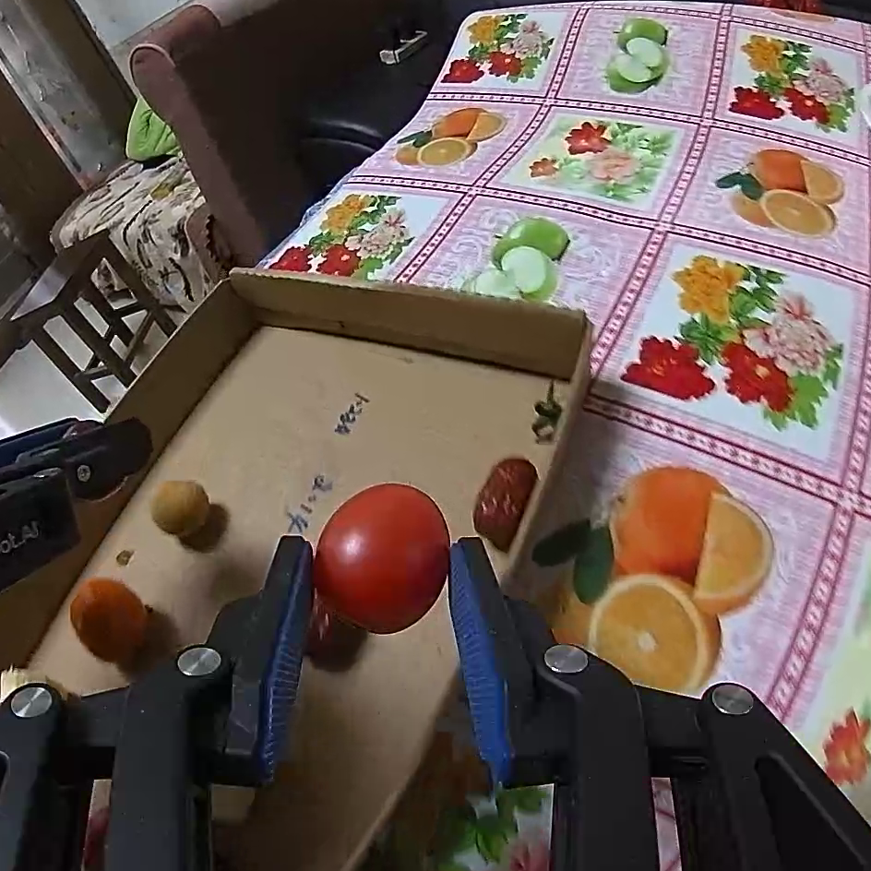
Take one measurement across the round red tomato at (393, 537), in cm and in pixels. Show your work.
True size: about 3.4 cm
Edges: (348, 622), (419, 490)
Apparent size = sqrt((419 - 348)^2 + (622 - 490)^2) = 150 px
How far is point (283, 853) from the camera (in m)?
0.144
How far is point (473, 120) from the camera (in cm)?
39.8
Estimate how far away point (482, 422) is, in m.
0.232
